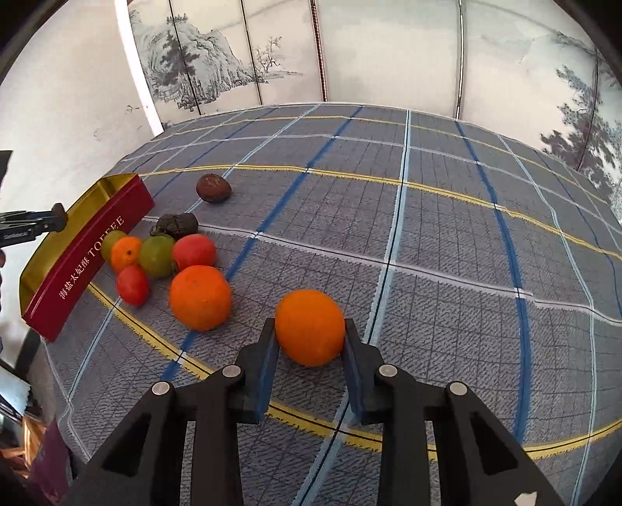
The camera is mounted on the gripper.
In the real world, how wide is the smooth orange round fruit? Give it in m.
About 0.031 m.
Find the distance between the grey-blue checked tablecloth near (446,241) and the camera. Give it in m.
About 0.164 m.
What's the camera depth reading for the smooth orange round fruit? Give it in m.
About 0.096 m.
